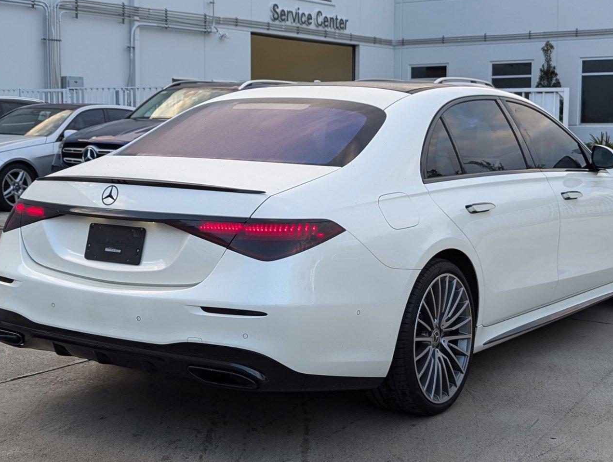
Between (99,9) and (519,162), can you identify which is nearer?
(519,162)

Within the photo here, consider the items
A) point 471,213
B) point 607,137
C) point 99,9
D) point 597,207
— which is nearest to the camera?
point 471,213

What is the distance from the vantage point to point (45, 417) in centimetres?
425

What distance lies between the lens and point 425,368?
425 cm

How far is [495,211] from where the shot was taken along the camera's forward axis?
4.71m

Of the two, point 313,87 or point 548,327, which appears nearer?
point 313,87

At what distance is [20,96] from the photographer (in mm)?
21032

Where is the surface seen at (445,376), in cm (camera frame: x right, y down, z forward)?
(67, 71, 438)

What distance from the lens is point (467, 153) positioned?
4818 mm

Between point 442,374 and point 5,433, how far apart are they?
205cm

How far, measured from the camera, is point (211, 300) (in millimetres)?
3550

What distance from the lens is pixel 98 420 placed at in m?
4.24

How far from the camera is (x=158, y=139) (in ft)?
15.6

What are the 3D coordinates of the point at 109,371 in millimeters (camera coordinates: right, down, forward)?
(-1106, 789, 5053)

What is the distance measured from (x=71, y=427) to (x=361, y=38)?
28487mm

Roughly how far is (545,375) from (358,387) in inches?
65.8

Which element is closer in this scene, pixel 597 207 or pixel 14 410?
pixel 14 410

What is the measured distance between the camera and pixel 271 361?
3557mm

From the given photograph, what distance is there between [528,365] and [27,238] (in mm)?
2941

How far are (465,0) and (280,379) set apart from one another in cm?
2997

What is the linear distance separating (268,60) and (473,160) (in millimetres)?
25920

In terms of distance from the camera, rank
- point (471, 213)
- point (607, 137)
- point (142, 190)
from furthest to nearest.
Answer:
point (607, 137) → point (471, 213) → point (142, 190)

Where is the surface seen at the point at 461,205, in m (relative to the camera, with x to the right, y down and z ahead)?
(0.77, -0.13, 4.47)
